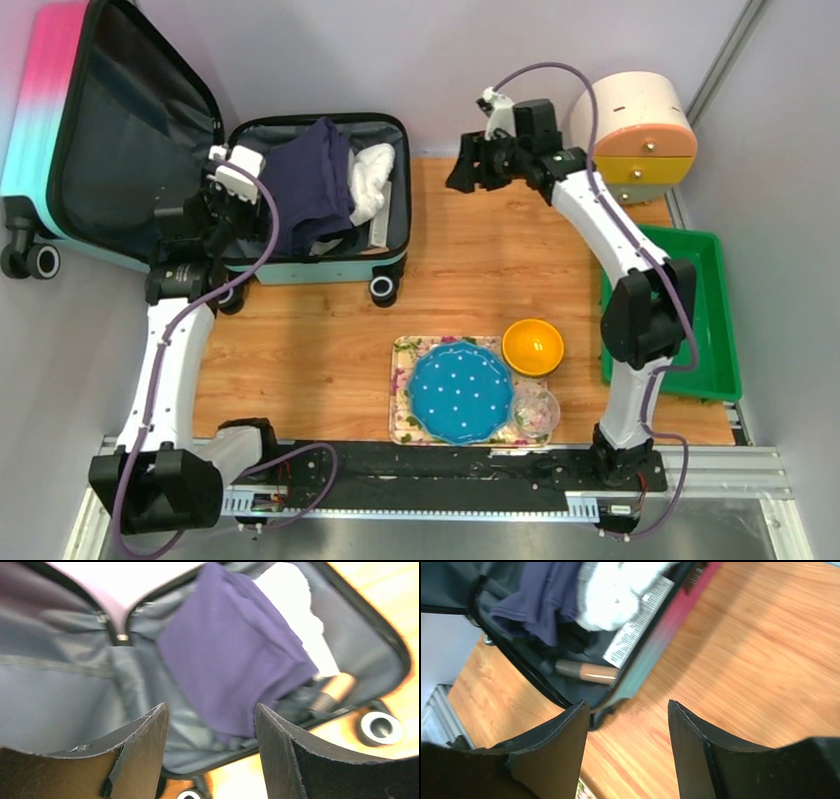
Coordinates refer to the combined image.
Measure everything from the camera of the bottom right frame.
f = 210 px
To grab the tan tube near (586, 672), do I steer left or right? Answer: From what I can see, left.
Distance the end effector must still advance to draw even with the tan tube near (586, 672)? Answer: That'd be 16.3 centimetres.
